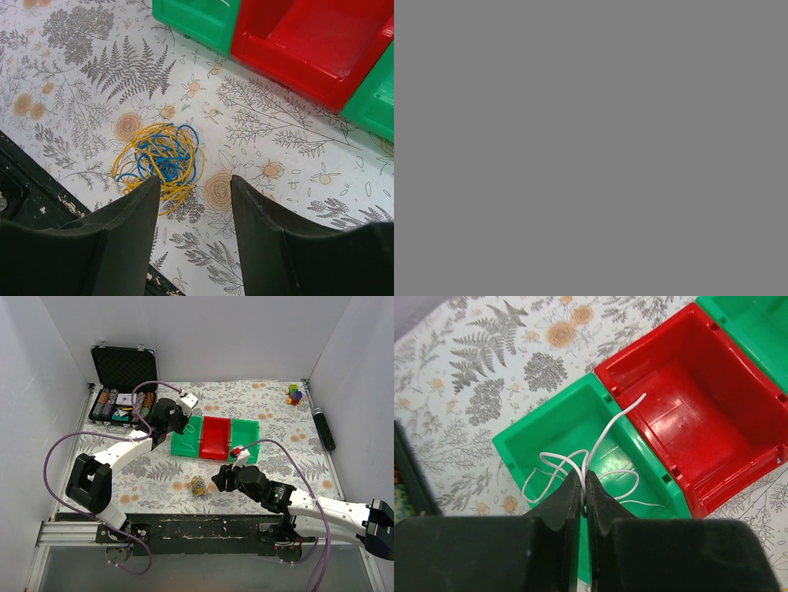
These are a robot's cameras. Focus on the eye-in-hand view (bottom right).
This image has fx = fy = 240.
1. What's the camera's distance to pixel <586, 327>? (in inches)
Roughly 13.1in.
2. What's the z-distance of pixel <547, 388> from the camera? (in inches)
Roughly 12.8in.
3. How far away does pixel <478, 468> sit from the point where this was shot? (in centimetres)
Roughly 31.8cm.
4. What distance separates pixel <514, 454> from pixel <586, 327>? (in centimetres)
Roughly 20.8cm.
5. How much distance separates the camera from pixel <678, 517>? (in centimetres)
Roughly 21.8cm.
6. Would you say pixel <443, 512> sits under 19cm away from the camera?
No.
